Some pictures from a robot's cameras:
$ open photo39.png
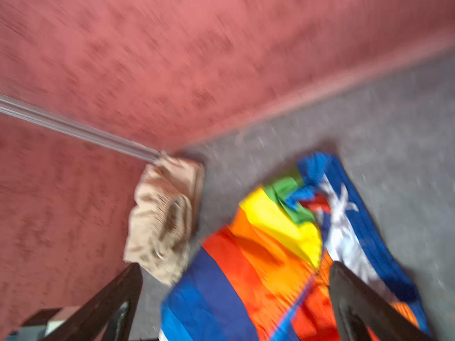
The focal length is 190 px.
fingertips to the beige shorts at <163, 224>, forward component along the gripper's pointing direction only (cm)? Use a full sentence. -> Ignoring sideways offset, the beige shorts at <163, 224> are ahead of the fingertips along the gripper's axis by 31 centimetres.
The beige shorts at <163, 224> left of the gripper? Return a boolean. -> true
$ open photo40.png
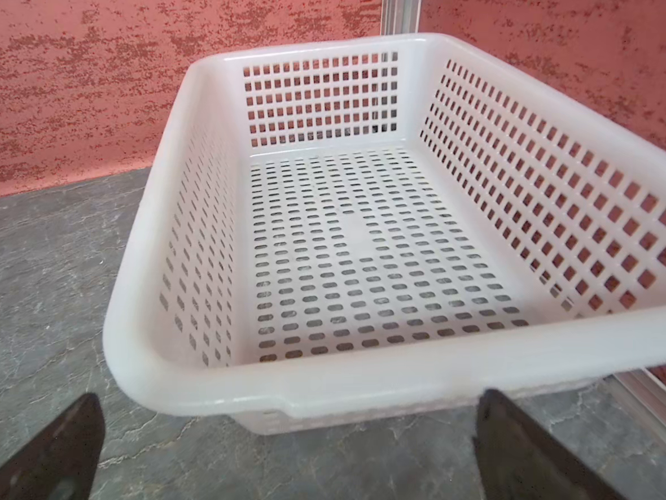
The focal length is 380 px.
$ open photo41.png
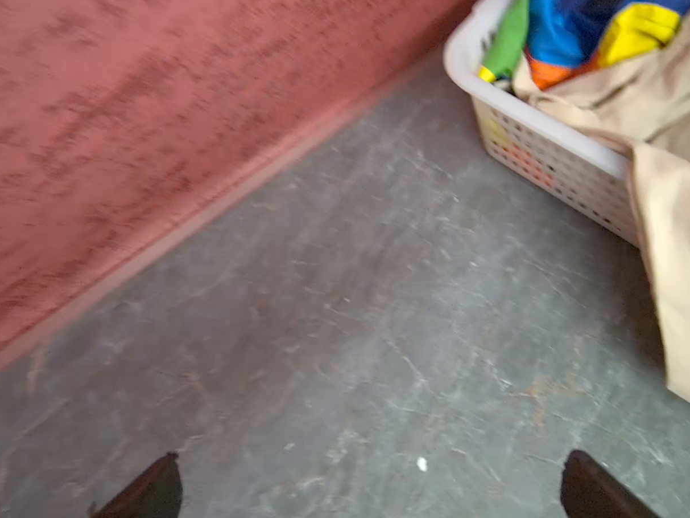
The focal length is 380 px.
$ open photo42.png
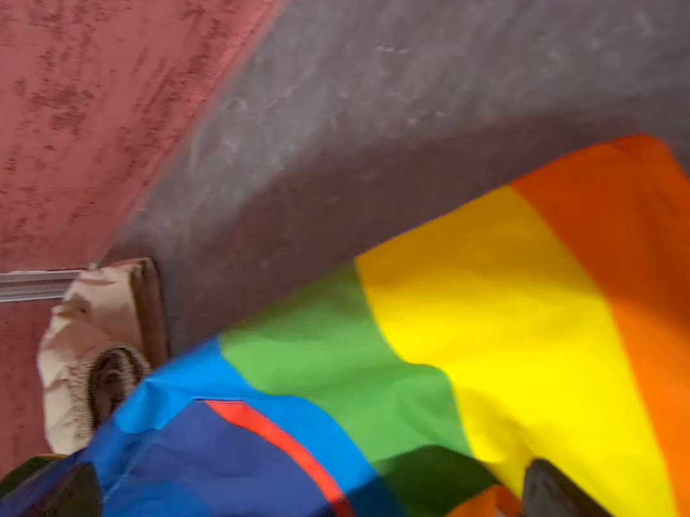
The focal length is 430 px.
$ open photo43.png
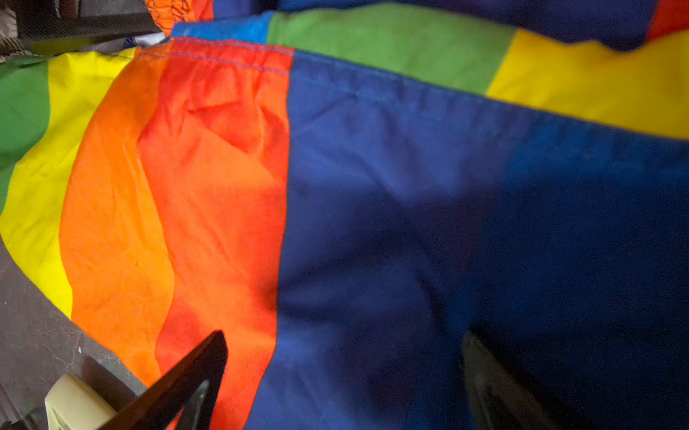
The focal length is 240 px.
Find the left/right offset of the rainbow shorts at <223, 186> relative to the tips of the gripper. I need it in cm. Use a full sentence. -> The left/right displacement of the rainbow shorts at <223, 186> relative to the tool tip is 5 centimetres to the left.
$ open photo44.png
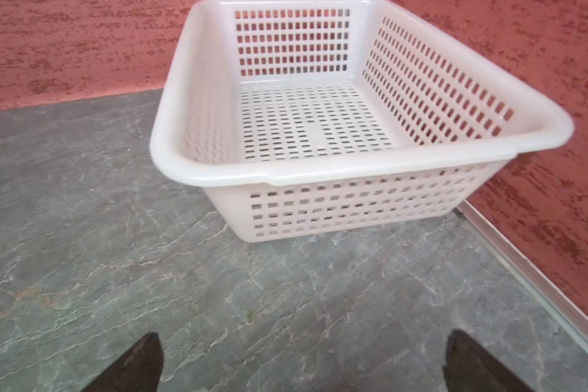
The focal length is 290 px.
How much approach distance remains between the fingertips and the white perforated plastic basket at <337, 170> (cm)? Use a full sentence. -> The approach depth from the fingertips to the white perforated plastic basket at <337, 170> is about 7 centimetres.
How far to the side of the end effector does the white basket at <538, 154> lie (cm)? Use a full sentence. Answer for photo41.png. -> With respect to the gripper tips, the lateral displacement of the white basket at <538, 154> is 13 centimetres to the right.
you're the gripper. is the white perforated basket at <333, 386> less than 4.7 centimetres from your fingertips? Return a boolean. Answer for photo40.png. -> true
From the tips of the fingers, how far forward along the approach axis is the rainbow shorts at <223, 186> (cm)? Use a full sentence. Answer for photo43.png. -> The approach-axis offset between the TCP and the rainbow shorts at <223, 186> is 4 centimetres.
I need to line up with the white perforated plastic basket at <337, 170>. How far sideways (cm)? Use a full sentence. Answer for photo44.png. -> For the fingers to line up with the white perforated plastic basket at <337, 170>, the hand should shift 2 centimetres to the right.
